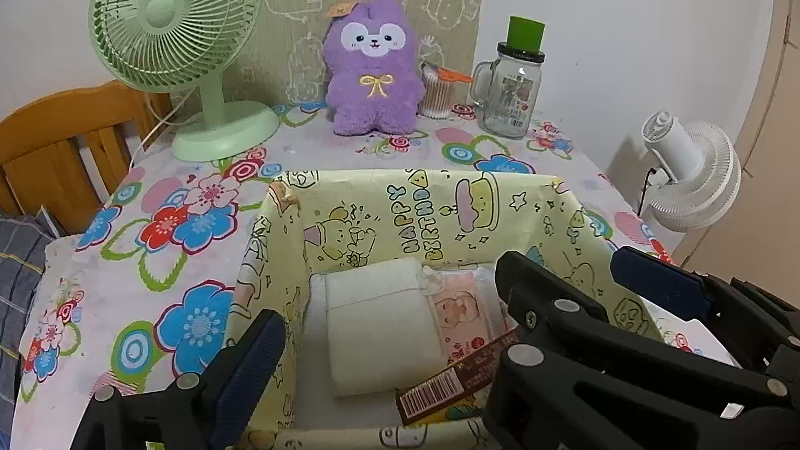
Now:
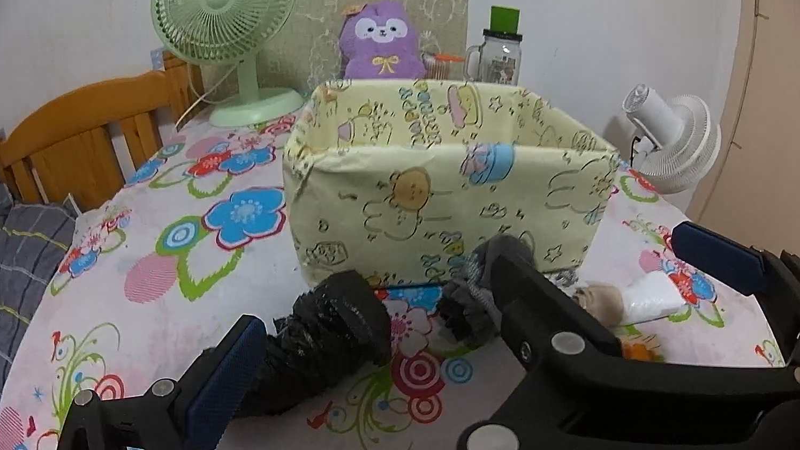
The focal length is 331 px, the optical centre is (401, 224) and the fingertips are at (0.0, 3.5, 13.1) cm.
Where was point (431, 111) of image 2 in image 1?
[430, 213]
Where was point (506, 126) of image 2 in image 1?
[527, 224]
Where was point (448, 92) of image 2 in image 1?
[457, 189]
